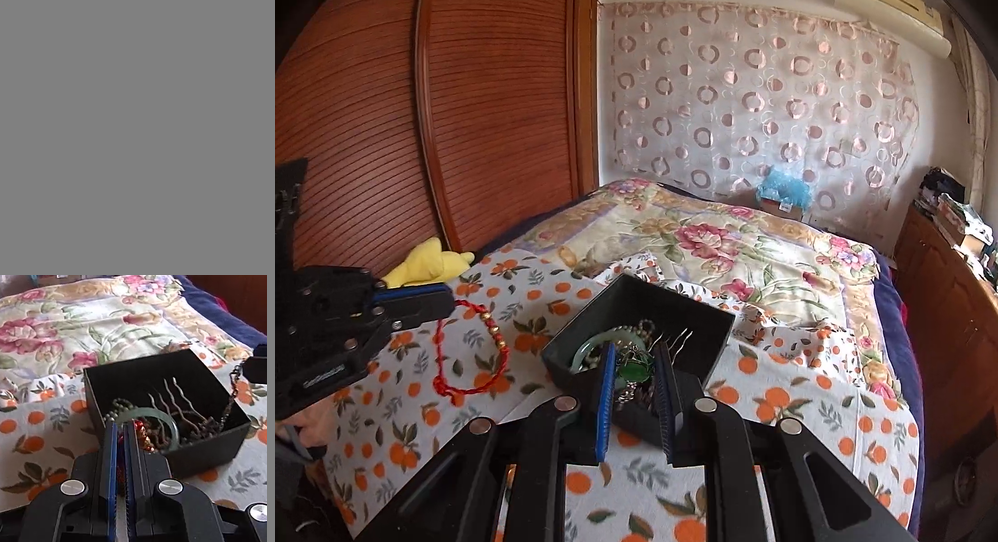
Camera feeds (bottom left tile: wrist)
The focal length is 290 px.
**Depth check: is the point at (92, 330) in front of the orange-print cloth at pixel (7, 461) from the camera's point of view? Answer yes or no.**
no

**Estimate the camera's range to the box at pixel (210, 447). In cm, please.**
24.9 centimetres

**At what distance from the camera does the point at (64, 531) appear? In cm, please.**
7.2 centimetres

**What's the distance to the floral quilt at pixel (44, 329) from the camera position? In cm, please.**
103.5 centimetres

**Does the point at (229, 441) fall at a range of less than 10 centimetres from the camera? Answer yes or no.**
no

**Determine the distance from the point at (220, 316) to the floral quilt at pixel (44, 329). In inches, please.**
28.2 inches

